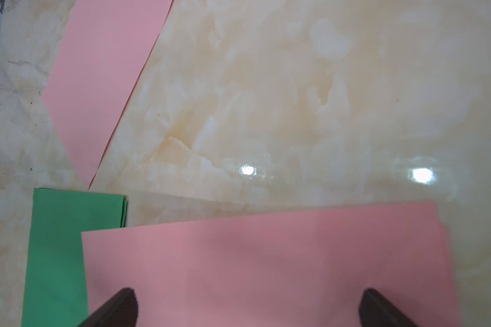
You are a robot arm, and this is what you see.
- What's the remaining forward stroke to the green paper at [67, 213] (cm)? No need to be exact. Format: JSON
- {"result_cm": 13}
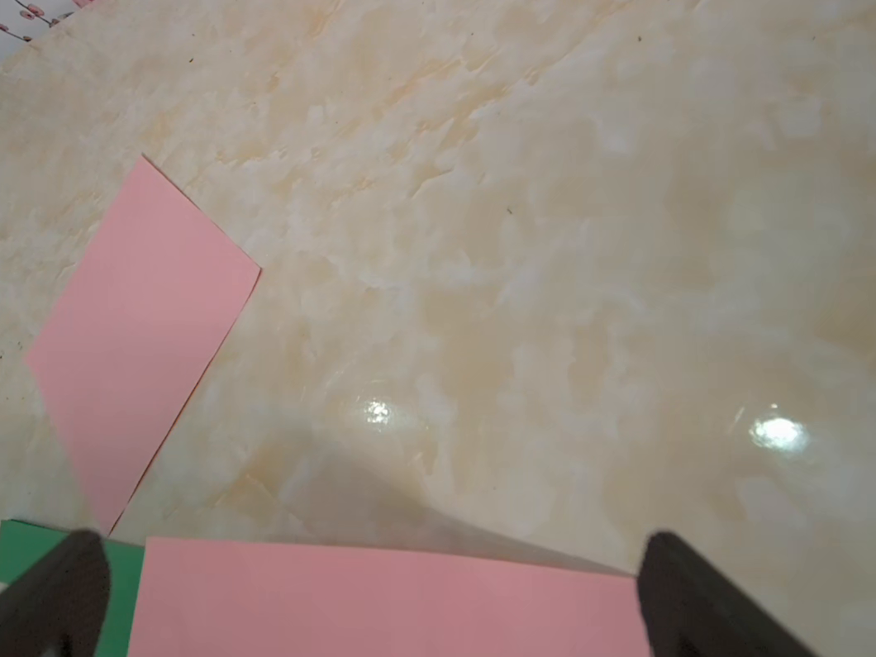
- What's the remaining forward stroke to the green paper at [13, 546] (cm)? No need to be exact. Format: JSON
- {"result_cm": 20}
